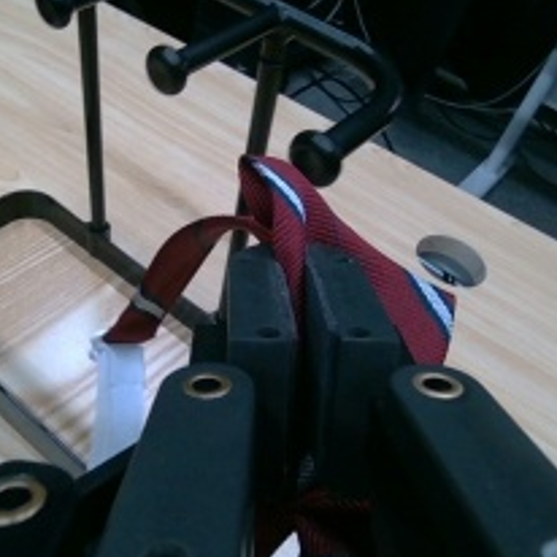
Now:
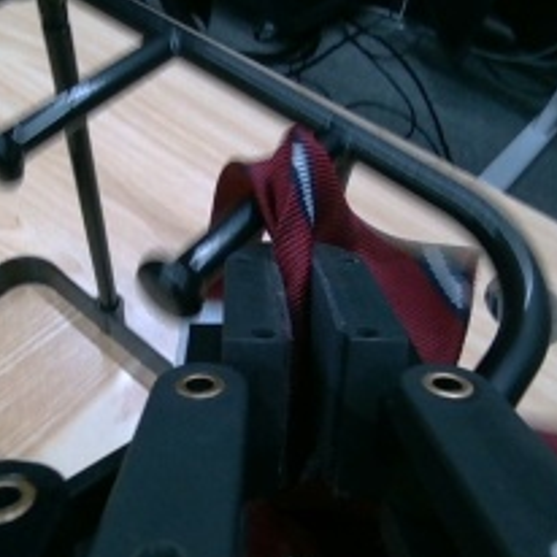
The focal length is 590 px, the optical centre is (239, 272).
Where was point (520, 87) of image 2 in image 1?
[472, 132]
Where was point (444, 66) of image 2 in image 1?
[403, 111]
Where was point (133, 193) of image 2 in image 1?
[118, 159]
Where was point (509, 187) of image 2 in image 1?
hidden
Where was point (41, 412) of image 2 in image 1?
[38, 311]
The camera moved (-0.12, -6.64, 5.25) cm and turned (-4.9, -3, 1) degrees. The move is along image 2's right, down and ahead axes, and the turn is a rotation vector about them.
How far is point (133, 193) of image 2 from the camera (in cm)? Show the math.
In image 1: (118, 159)
Lens distortion: small
Corrected for the turn = (118, 159) rotated by (4.9, 3, -1) degrees = (145, 109)
Shift in y = 109 - 193 = -84 px
Pixels from centre = 109 - 272 = -163 px
Depth = (focal length * move down - pixels from centre * move ahead) / shift = (590 * (-6.64) - (-163) * 5.25) / (-84) = (-3917.6 - (-855.75)) / (-84) = -3061.85 / (-84) = 36.5 cm
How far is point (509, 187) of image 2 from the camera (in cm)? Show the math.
In image 1: hidden, so can't triangulate
Depth ≈ 138.9 cm
